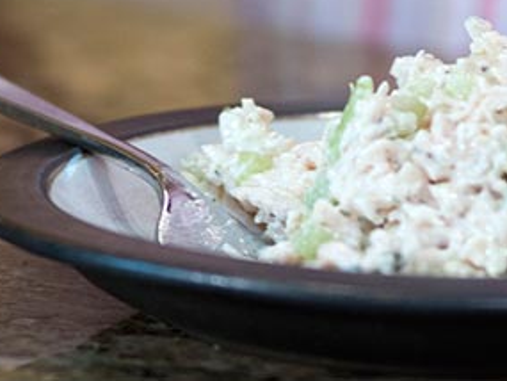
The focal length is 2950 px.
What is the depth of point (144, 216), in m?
0.694
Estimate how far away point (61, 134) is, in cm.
71.0
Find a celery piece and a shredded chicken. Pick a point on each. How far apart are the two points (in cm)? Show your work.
Celery piece: at (347, 116), depth ≈ 65.9 cm
Shredded chicken: at (479, 173), depth ≈ 62.7 cm
Gap across the image ≈ 2.9 cm
Depth gap = 65.9 - 62.7 = 3.2 cm
Straight-line distance = √(gap across the image² + depth gap²) = √(2.9² + 3.2²) = 4.3 cm
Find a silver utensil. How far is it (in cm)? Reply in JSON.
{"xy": [50, 118], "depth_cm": 71.0}
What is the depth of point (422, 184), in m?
0.633
